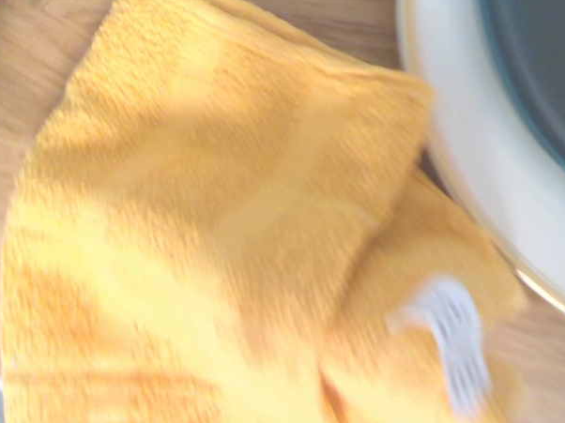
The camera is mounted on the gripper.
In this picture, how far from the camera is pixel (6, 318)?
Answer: 206 millimeters.
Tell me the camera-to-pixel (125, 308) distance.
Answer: 204 millimeters.
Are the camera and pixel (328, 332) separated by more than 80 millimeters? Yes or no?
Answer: Yes.
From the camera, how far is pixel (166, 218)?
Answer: 185 millimeters.
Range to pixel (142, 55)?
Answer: 207 millimeters.
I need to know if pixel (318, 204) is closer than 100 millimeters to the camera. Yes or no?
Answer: No.
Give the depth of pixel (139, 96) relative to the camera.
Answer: 208 millimeters.
